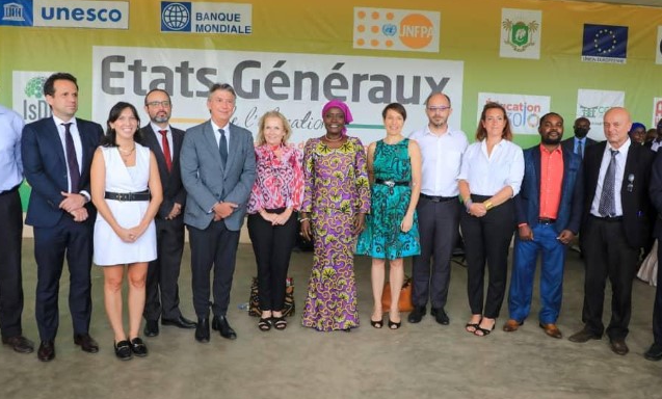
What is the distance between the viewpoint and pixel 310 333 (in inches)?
161

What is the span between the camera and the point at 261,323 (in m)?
4.14

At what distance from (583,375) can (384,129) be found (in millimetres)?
4167

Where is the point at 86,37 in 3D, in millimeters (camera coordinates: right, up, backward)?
(-2737, 1811, -6857)

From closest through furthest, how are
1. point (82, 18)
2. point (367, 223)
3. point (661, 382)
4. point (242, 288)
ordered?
point (661, 382), point (367, 223), point (242, 288), point (82, 18)

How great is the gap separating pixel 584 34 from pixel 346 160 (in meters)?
4.77

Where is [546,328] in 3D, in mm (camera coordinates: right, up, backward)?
(1480, -890, -4210)

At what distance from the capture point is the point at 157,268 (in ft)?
13.5

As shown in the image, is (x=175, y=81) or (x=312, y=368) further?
(x=175, y=81)

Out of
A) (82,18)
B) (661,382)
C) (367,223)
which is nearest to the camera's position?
(661,382)

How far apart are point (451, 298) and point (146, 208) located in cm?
270

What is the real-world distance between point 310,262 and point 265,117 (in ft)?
9.26

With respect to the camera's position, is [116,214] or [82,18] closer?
[116,214]

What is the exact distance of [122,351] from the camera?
3564 millimetres

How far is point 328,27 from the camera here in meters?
7.01

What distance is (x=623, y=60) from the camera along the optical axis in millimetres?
7396

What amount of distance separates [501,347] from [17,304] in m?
2.98

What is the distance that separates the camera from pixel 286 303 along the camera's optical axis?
4.41 m

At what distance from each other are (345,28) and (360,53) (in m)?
0.33

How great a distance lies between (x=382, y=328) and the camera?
13.9ft

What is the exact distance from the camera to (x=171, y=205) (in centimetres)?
393

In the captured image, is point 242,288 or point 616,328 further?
point 242,288

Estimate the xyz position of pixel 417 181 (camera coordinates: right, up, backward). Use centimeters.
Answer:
(57, 12, -403)
